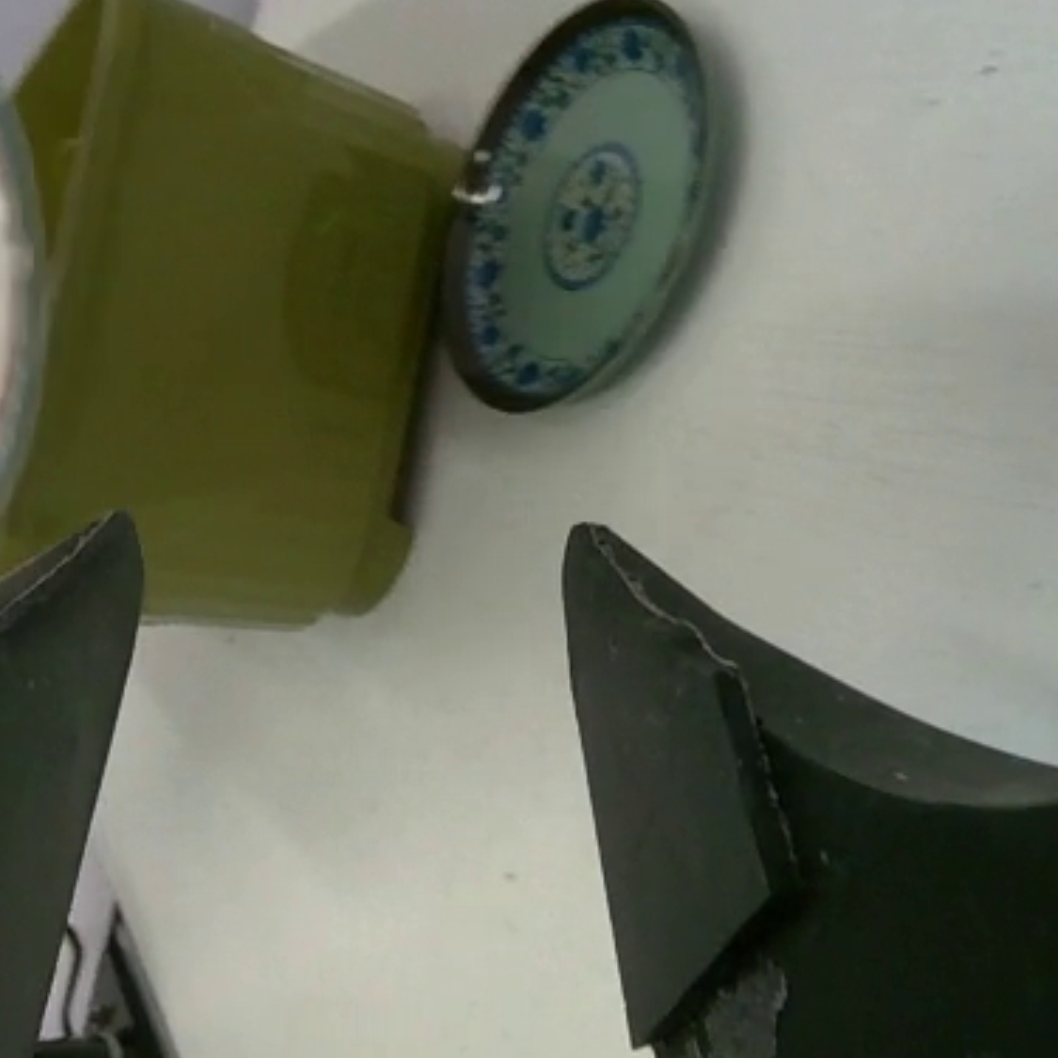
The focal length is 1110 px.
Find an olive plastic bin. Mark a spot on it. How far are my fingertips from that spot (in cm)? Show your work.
Where the fingertips would meet: at (348, 549), depth ≈ 14.9 cm
Olive plastic bin: at (246, 204), depth ≈ 41.1 cm
Forward = object depth - fingertip depth = 41.1 - 14.9 = 26.2 cm
Right of the fingertips ≈ -4.9 cm
Down from the fingertips ≈ -9.9 cm
Distance = √(forward² + right² + down²) = √(26.2² + (-4.9)² + (-9.9)²) = 28.4 cm
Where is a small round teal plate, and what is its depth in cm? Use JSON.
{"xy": [585, 184], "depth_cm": 40.1}
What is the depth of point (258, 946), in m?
0.525
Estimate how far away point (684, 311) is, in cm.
34.5
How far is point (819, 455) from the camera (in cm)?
28.4
